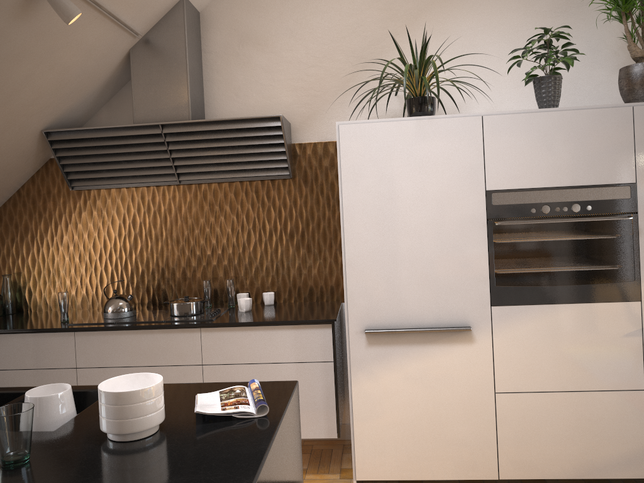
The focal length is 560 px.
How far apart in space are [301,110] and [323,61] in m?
0.35

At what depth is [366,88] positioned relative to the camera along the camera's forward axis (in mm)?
3690

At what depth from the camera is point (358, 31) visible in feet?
12.1

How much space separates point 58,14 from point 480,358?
2628mm

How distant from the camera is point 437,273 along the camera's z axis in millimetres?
2895

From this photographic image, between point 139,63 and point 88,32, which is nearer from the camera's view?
point 88,32

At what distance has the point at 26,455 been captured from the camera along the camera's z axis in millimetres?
1450

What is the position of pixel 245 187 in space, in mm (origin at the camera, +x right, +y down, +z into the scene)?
(-517, -204, 3773)

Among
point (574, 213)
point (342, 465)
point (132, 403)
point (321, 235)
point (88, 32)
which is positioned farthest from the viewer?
point (321, 235)

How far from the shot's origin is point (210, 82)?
3781 millimetres

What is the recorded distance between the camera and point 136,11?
10.6ft

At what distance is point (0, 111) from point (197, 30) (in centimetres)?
132

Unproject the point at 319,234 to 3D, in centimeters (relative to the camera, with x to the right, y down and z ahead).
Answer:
(-1, 11, 373)

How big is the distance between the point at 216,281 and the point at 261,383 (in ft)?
6.03

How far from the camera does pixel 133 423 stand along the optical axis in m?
1.55

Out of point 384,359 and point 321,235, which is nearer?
point 384,359

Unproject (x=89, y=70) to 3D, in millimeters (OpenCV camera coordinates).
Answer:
(-1407, -894, 3374)

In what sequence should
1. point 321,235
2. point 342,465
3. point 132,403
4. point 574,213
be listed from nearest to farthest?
point 132,403, point 574,213, point 342,465, point 321,235

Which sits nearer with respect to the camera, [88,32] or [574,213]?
[574,213]

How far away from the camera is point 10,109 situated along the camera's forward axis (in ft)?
10.2

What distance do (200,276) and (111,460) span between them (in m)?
2.39

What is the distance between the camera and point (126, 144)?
3.83m

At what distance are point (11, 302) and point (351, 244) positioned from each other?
2514 mm
